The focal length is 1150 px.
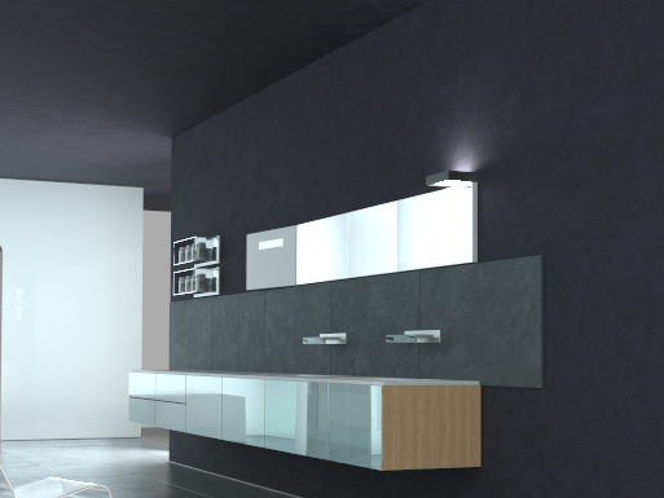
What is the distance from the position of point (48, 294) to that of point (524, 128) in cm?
1077

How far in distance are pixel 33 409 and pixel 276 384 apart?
865 centimetres

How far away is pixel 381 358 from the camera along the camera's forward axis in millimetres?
8702

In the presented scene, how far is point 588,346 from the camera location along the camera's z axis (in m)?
6.59

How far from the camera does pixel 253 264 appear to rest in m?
10.8

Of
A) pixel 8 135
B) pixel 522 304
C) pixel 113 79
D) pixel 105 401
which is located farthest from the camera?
pixel 105 401

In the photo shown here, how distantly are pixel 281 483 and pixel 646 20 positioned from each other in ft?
18.4

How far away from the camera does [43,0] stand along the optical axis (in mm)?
8270

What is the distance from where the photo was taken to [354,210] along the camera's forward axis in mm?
9259

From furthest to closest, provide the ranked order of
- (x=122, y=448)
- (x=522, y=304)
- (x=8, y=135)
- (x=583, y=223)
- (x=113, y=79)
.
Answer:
(x=122, y=448), (x=8, y=135), (x=113, y=79), (x=522, y=304), (x=583, y=223)

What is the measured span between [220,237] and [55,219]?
5.54 meters

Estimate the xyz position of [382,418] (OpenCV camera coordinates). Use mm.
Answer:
(316, 1064, 7173)

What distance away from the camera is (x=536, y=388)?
275 inches

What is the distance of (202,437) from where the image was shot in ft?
40.0

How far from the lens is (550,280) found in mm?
6931

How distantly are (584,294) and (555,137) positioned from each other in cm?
98

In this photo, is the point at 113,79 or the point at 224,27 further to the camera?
the point at 113,79

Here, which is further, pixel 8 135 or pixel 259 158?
pixel 8 135

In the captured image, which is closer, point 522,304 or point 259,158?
point 522,304

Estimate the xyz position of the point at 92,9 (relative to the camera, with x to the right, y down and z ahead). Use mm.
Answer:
(-1768, -1763, 8500)

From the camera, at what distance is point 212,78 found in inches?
417

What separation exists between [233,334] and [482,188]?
446cm

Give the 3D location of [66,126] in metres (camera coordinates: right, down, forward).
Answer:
(-2.96, -1.37, 12.75)
